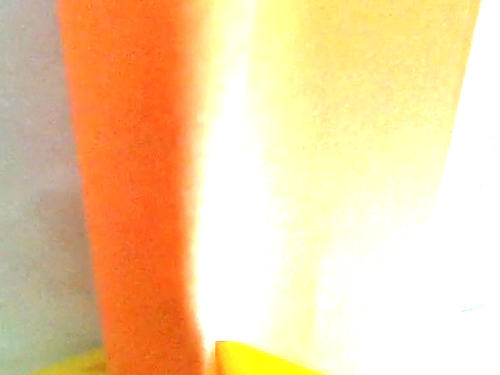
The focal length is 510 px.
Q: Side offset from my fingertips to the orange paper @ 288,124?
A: right: 1.7 cm
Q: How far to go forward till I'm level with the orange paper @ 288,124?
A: 0.9 cm
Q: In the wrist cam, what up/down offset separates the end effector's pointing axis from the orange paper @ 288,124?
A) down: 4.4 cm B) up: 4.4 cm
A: B
